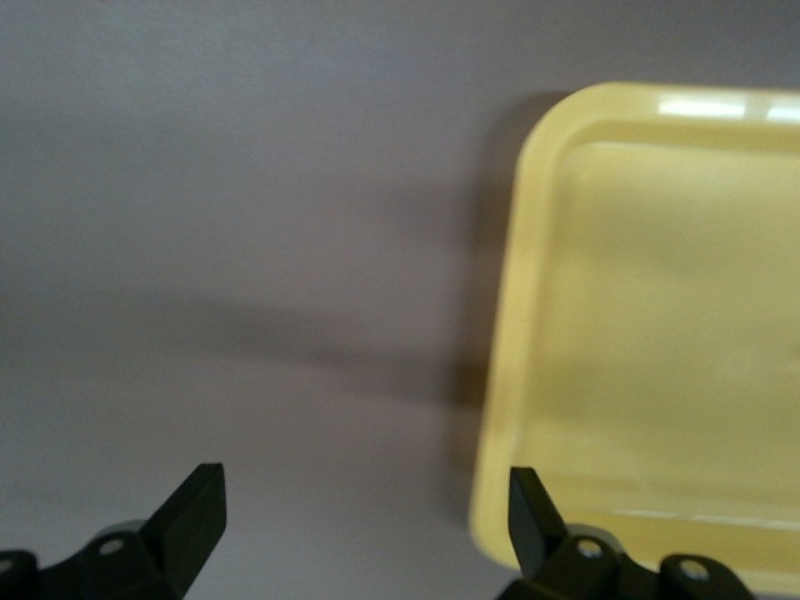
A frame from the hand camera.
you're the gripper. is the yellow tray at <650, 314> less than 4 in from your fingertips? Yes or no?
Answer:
No.
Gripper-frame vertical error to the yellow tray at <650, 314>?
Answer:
1.7 in up.
